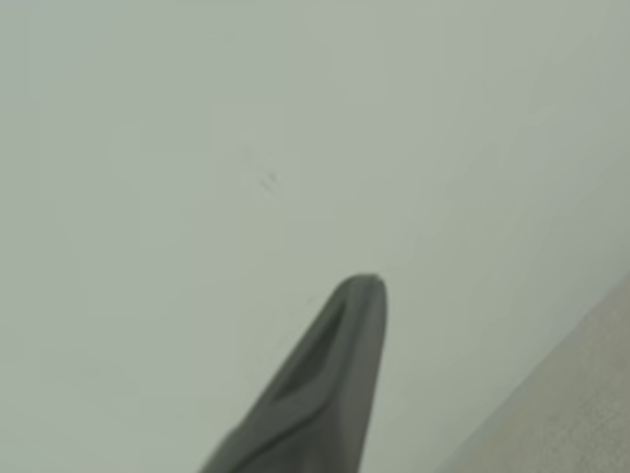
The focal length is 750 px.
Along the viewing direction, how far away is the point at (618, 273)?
644 millimeters
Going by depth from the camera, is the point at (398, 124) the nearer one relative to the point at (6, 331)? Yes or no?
yes
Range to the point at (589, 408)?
390 millimeters
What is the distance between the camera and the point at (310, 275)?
768 millimeters
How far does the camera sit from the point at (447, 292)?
721 millimeters
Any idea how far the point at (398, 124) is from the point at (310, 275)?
197 millimeters
